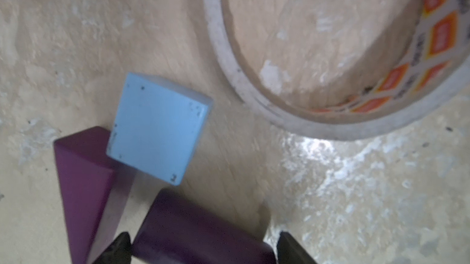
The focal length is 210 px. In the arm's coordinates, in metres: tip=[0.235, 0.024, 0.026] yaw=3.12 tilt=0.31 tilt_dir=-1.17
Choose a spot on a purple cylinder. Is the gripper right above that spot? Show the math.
Purple cylinder: pixel (201, 259)
Spot straight below the gripper: (206, 248)
Error right in the picture ≈ -0.001 m
Error up in the picture ≈ 0.001 m
Picture right, in the arm's axes = (cos(yaw), sin(yaw)) = (cos(3.12), sin(3.12)) = (-1.000, 0.022)
Picture up, in the arm's axes = (-sin(yaw), cos(yaw)) = (-0.022, -1.000)
Move = error right × picture right + error up × picture up = -0.001 × (-1.000, 0.022) + 0.001 × (-0.022, -1.000) = (0.001, -0.001) m
Target = tip + move = (0.235, 0.024) + (0.001, -0.001) = (0.236, 0.023) m
Distance to move = √(0.001² + (-0.001)²) = 0.001 m
Lined up (within 0.02 m)? 0.001 < 0.02, so yes
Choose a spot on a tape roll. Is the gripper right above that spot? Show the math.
Tape roll: pixel (219, 45)
Spot straight below the gripper: (206, 248)
Error right in the picture ≈ 0.005 m
Error up in the picture ≈ 0.081 m
Picture right, in the arm's axes = (cos(yaw), sin(yaw)) = (cos(3.12), sin(3.12)) = (-1.000, 0.022)
Picture up, in the arm's axes = (-sin(yaw), cos(yaw)) = (-0.022, -1.000)
Move = error right × picture right + error up × picture up = 0.005 × (-1.000, 0.022) + 0.081 × (-0.022, -1.000) = (-0.007, -0.081) m
Target = tip + move = (0.235, 0.024) + (-0.007, -0.081) = (0.228, -0.057) m
Distance to move = √((-0.007)² + (-0.081)²) = 0.081 m
Lined up (within 0.02 m)? 0.081 ≥ 0.02, so no
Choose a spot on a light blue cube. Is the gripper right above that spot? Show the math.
Light blue cube: pixel (160, 127)
Spot straight below the gripper: (206, 248)
Error right in the picture ≈ -0.015 m
Error up in the picture ≈ 0.055 m
Picture right, in the arm's axes = (cos(yaw), sin(yaw)) = (cos(3.12), sin(3.12)) = (-1.000, 0.022)
Picture up, in the arm's axes = (-sin(yaw), cos(yaw)) = (-0.022, -1.000)
Move = error right × picture right + error up × picture up = -0.015 × (-1.000, 0.022) + 0.055 × (-0.022, -1.000) = (0.014, -0.055) m
Target = tip + move = (0.235, 0.024) + (0.014, -0.055) = (0.249, -0.031) m
Distance to move = √(0.014² + (-0.055)²) = 0.057 m
Lined up (within 0.02 m)? 0.057 ≥ 0.02, so no
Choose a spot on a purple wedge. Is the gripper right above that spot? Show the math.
Purple wedge: pixel (84, 186)
Spot straight below the gripper: (206, 248)
Error right in the picture ≈ -0.047 m
Error up in the picture ≈ 0.032 m
Picture right, in the arm's axes = (cos(yaw), sin(yaw)) = (cos(3.12), sin(3.12)) = (-1.000, 0.022)
Picture up, in the arm's axes = (-sin(yaw), cos(yaw)) = (-0.022, -1.000)
Move = error right × picture right + error up × picture up = -0.047 × (-1.000, 0.022) + 0.032 × (-0.022, -1.000) = (0.046, -0.033) m
Target = tip + move = (0.235, 0.024) + (0.046, -0.033) = (0.281, -0.009) m
Distance to move = √(0.046² + (-0.033)²) = 0.057 m
Lined up (within 0.02 m)? 0.057 ≥ 0.02, so no
